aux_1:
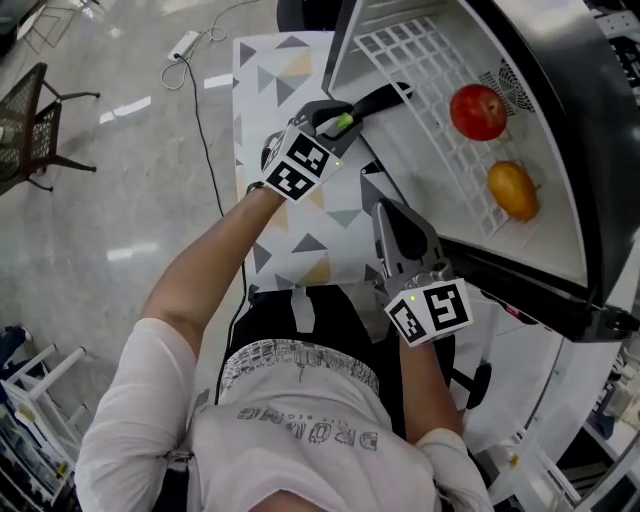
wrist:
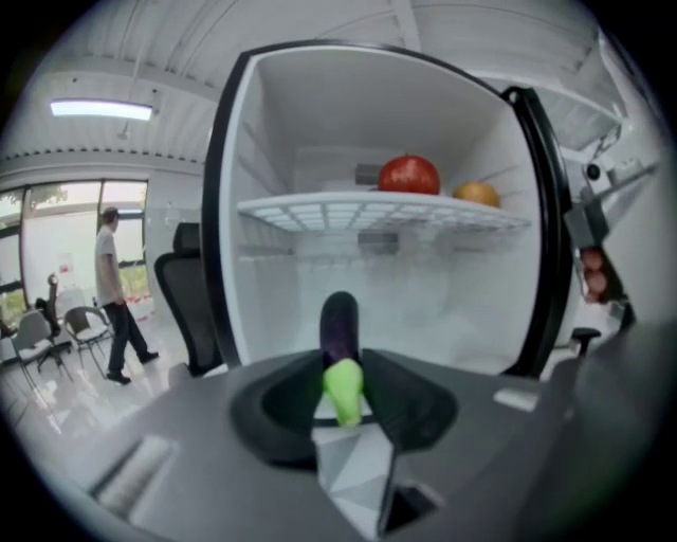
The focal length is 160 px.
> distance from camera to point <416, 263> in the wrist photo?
331 millimetres
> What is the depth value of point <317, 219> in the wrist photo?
190 millimetres
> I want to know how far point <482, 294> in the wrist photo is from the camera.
240 millimetres
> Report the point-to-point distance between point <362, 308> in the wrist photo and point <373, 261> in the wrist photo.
104 millimetres
